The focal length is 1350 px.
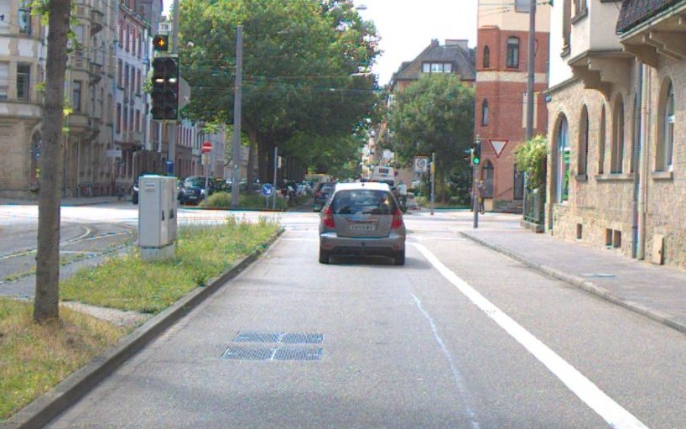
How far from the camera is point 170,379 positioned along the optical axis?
35.1ft

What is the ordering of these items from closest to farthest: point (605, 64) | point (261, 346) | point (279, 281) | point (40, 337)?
point (40, 337)
point (261, 346)
point (279, 281)
point (605, 64)

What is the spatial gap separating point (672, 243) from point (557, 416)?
61.2 ft

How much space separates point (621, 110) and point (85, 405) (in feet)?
85.5

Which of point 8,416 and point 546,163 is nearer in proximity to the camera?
point 8,416

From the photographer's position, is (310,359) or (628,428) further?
(310,359)

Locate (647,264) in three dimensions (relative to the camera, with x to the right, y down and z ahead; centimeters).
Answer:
(621, 98, 2758)

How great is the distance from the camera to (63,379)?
987 cm

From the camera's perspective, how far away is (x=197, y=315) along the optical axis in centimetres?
1607

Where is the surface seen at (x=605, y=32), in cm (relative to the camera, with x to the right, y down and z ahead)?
(618, -407, 3159)

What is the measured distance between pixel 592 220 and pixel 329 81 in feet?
145

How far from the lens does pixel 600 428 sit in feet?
29.1

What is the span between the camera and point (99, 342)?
11.8m

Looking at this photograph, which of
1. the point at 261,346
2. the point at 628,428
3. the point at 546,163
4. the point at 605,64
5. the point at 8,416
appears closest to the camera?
the point at 8,416

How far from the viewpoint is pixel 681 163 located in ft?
87.6

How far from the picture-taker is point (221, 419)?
9028 millimetres

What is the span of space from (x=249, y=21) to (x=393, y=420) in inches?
2718

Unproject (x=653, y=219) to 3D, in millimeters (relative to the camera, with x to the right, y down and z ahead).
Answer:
(6650, 107, 28900)

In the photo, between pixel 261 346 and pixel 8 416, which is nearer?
pixel 8 416

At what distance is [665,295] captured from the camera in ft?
66.2

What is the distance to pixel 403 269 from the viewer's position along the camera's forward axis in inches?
985

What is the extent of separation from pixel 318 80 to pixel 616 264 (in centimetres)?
5146

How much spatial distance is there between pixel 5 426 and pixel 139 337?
15.4 feet
